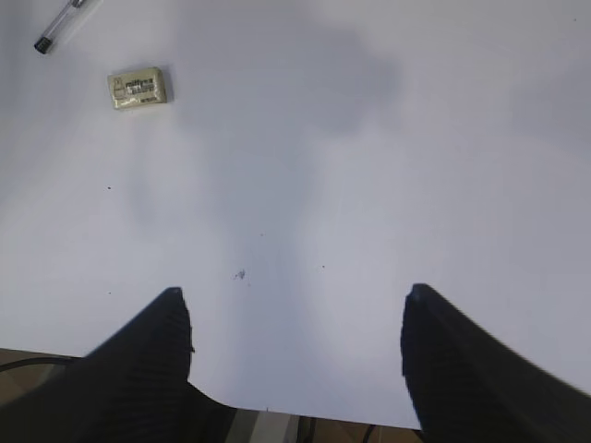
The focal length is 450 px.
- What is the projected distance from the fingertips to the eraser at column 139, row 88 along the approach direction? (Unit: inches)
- Approx. 7.7 in.
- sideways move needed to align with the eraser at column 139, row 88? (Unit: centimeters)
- I'd say 9.3 cm left.
